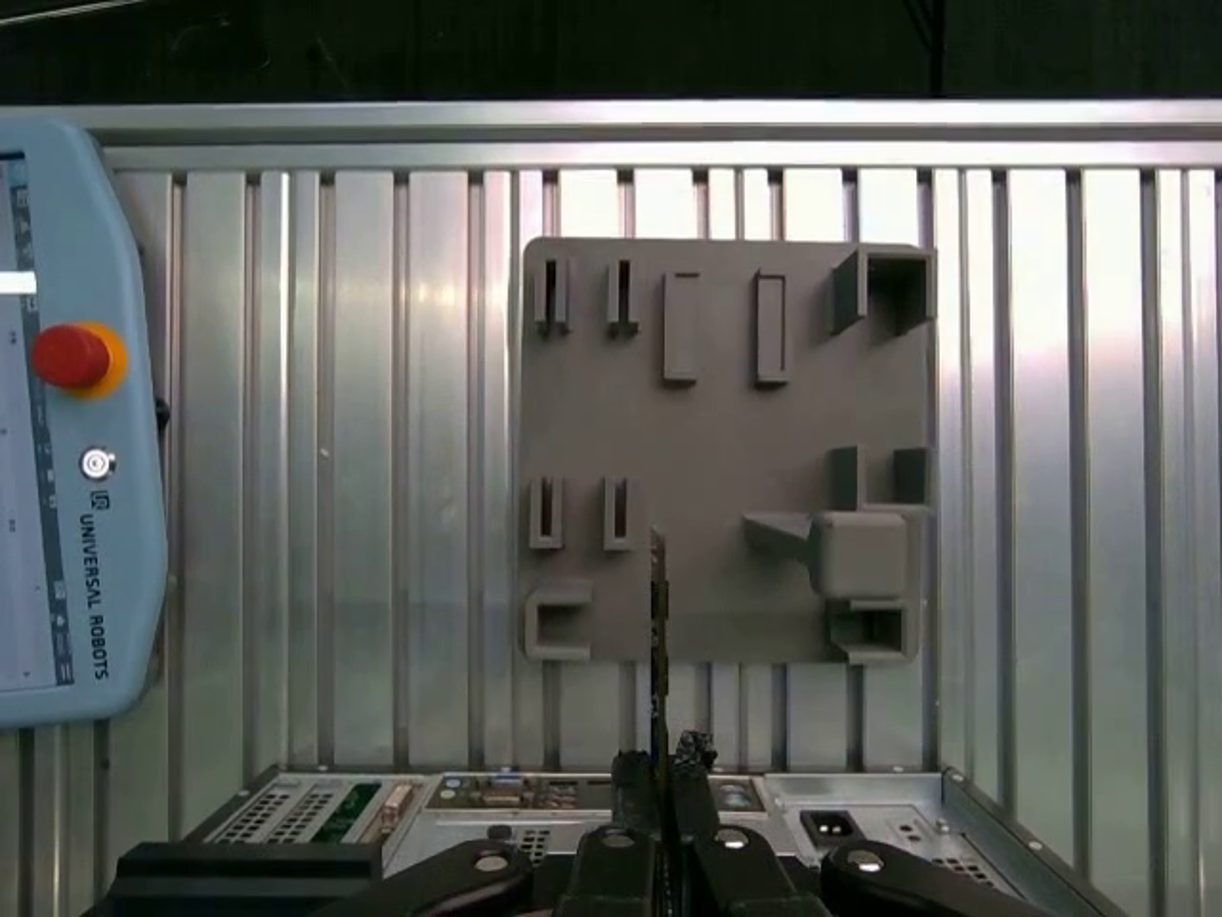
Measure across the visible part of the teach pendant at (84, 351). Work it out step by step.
Real span ≈ 28.6 cm
Endpoints: (84, 130), (84, 719)
Span in the image = 719 - 130 = 589 px
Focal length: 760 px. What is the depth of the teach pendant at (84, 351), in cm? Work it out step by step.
Depth = focal length × real span / span in the image = 760 × 28.6 / 589 = 36.9 cm
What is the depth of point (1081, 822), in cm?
39.1
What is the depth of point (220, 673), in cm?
39.2
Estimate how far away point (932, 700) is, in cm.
39.3
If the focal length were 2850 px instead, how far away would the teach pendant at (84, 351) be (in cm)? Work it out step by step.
Depth = focal length × real span / span in the image = 2850 × 28.6 / 589 = 138.4 cm
